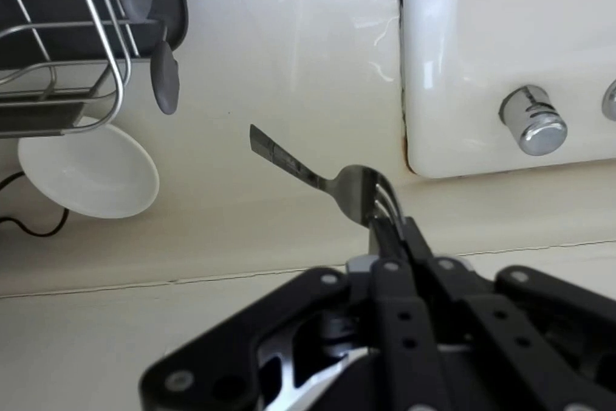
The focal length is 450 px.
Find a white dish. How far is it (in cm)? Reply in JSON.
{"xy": [91, 171], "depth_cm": 48.6}
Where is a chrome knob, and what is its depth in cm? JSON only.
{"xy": [533, 118], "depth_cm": 38.6}
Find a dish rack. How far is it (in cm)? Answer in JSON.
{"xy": [42, 64], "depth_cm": 36.4}
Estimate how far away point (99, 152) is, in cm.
47.1
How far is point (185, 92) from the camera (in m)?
0.43
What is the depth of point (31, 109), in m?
0.35
